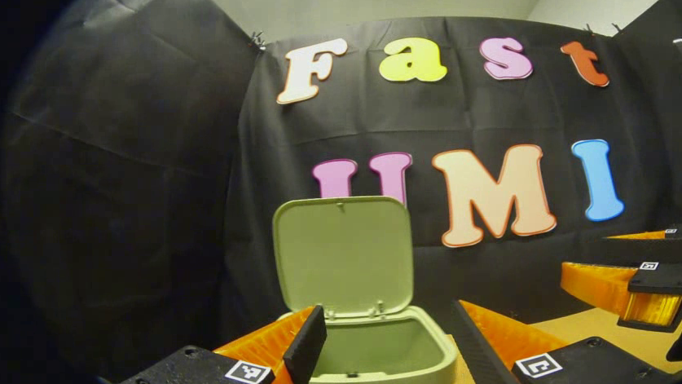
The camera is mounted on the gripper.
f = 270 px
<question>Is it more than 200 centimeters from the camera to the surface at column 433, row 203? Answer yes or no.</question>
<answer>No.</answer>
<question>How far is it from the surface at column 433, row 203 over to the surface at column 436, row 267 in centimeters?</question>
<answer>Approximately 20 centimeters.</answer>
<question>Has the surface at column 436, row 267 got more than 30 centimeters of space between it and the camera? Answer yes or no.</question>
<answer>Yes.</answer>
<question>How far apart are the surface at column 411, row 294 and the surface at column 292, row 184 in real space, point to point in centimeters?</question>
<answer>Approximately 58 centimeters.</answer>
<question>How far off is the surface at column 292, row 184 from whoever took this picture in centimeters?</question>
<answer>Approximately 83 centimeters.</answer>
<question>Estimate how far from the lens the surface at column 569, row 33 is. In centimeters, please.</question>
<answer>Approximately 55 centimeters.</answer>
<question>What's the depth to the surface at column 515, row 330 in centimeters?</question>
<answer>Approximately 9 centimeters.</answer>
